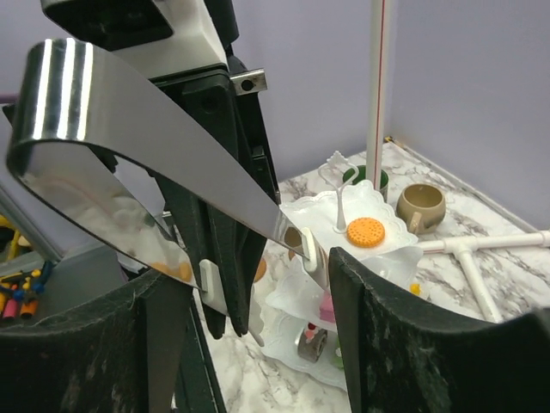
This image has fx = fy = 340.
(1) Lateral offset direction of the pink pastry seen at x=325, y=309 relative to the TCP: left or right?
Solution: Right!
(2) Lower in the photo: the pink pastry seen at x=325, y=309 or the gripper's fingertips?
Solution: In the photo, the pink pastry seen at x=325, y=309 appears lower than the gripper's fingertips.
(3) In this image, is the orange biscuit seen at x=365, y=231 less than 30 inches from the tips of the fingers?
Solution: yes
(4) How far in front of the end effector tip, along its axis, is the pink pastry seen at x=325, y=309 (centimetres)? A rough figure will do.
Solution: About 12 centimetres, forward only.
